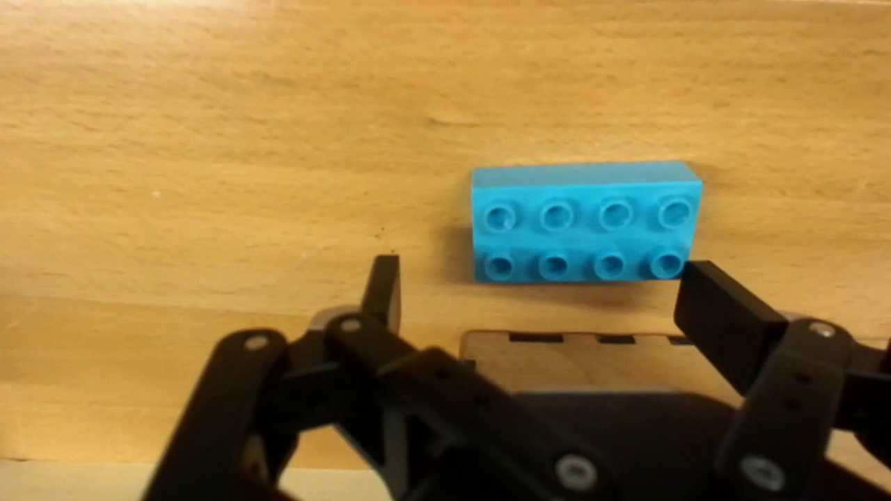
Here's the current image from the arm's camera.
will need to grip the light-blue rectangular plastic brick located at column 585, row 236, how wide is it
A: 7.1 cm
B: 2.0 cm
C: 3.7 cm
C
Give me a length estimate for the light-blue rectangular plastic brick located at column 585, row 236.
A: 6.5 cm
B: 51.3 cm
C: 25.8 cm
D: 12.9 cm
A
Estimate the distance between the camera and the light-blue rectangular plastic brick located at column 585, row 236.
A: 5.0 cm
B: 15.6 cm
C: 8.8 cm
B
